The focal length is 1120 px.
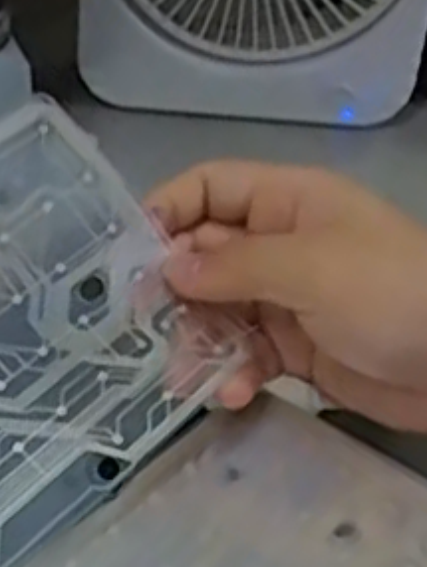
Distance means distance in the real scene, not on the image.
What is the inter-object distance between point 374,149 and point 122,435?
34.6cm

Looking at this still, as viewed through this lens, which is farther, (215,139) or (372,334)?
(215,139)

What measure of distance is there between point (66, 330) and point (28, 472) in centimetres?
5.1

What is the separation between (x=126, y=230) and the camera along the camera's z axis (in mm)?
393

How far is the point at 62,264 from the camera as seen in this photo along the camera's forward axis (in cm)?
38.0

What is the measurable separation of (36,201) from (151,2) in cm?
26.7

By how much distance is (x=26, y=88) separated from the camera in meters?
0.534

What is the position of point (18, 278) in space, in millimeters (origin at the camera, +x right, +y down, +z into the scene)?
(-65, -2, 373)

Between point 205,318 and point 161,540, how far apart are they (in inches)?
3.11

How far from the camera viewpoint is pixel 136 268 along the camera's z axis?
392 mm

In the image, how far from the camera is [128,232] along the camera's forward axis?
39.3 centimetres

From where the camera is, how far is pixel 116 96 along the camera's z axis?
638 millimetres

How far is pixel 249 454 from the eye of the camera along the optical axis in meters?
0.395

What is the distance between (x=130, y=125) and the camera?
639 mm

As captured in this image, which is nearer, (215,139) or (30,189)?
(30,189)

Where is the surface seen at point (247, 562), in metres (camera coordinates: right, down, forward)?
(0.011, 0.089, 0.360)

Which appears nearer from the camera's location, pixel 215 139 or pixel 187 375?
pixel 187 375

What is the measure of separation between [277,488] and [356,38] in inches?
12.61

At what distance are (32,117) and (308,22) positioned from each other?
0.270 m

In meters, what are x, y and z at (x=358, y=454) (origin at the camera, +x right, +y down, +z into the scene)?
(0.051, 0.060, 0.396)

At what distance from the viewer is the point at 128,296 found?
38.8cm
